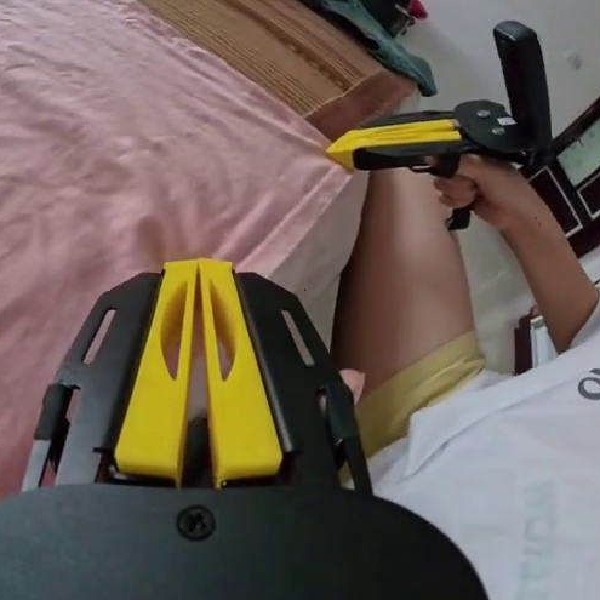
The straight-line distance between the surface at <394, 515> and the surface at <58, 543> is 2.3 inches.
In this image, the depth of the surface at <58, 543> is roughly 1.5 inches.
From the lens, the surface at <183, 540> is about 1.8 inches away.
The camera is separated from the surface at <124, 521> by 1.7 inches.
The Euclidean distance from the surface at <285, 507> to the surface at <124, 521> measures 1.1 inches.
